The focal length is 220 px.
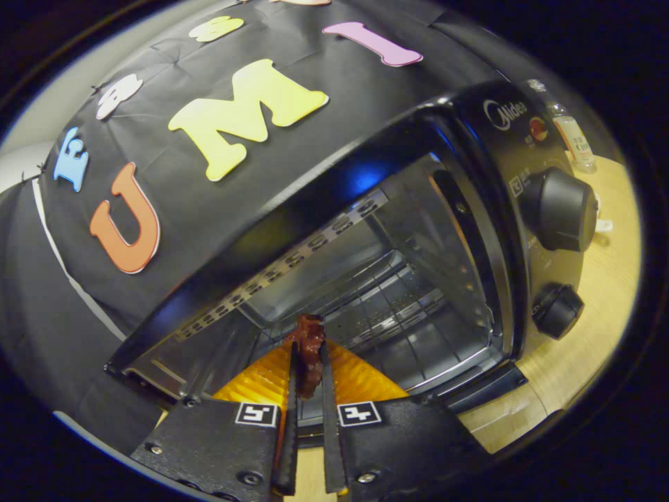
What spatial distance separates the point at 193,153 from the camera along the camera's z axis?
1.370ft

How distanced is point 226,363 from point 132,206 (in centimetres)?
58.5

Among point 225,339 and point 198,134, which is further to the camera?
point 198,134

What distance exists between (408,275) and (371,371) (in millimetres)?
186

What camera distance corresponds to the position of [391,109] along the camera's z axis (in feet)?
1.353

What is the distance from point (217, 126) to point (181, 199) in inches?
8.99

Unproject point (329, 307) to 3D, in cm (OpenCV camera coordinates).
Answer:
(-0.5, 8.8, 29.9)

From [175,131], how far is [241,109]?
0.199 m

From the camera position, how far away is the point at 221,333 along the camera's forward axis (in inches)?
9.17

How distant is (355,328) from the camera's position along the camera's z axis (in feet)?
0.809

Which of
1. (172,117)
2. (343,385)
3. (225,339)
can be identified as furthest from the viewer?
(172,117)

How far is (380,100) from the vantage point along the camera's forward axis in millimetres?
404

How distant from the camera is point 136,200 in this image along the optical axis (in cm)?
42.5

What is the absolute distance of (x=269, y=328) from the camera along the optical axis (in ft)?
1.008

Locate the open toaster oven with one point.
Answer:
(486,209)

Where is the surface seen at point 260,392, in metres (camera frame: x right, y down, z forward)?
(-0.030, 0.070, 0.074)

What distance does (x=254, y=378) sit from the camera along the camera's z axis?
0.085m

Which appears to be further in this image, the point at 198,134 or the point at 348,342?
the point at 198,134
